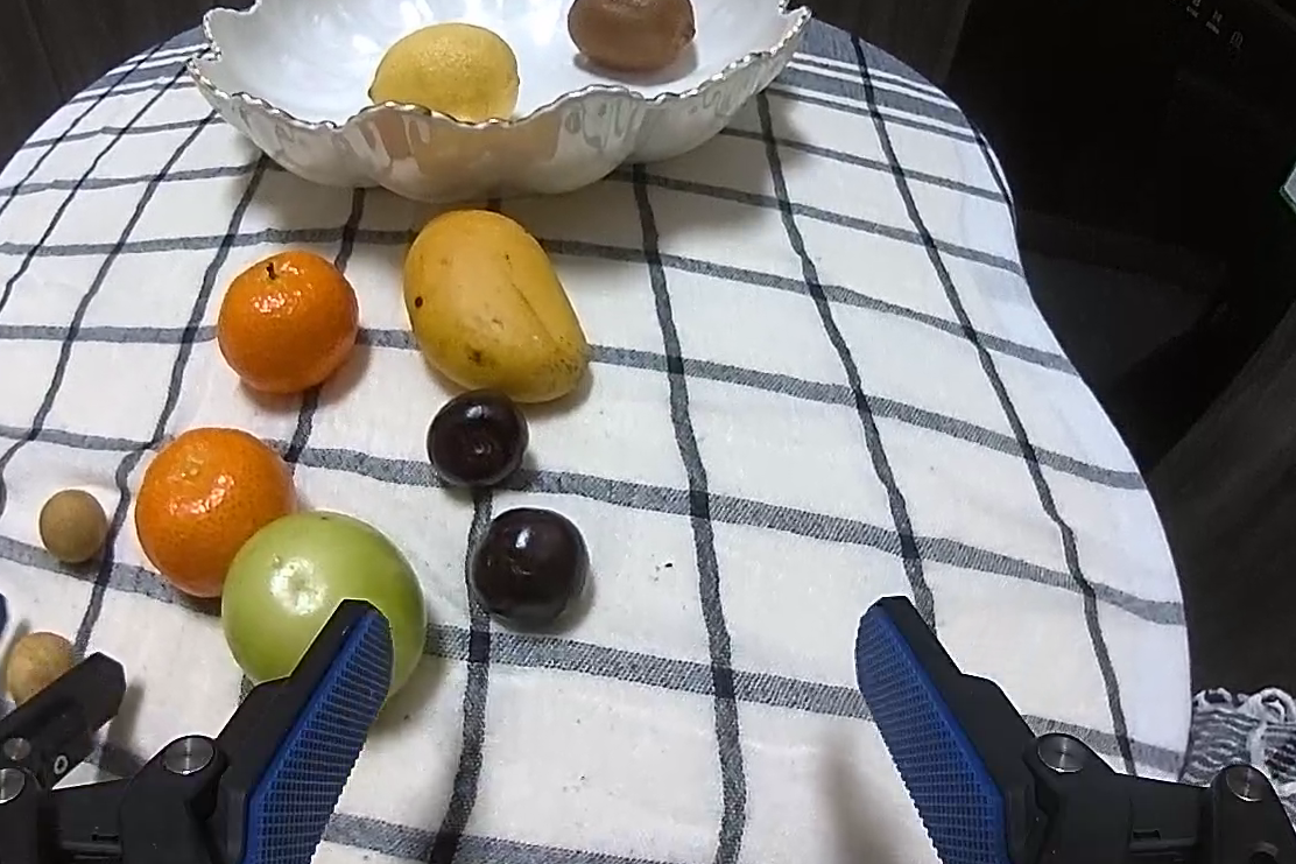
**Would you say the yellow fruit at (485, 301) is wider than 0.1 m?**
No

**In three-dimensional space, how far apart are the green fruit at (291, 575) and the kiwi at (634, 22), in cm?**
The distance is about 28.5 cm.

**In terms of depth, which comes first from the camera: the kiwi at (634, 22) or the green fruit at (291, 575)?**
Pretty sure it's the green fruit.

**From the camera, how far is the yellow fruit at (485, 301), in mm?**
About 202 mm.

